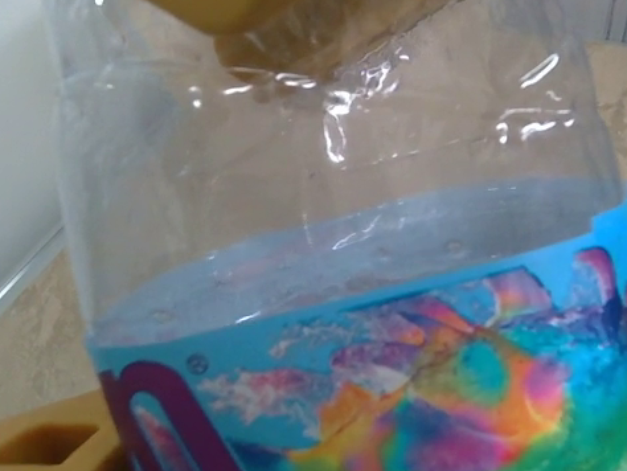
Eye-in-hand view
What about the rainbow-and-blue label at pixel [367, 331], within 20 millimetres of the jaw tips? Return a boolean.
False
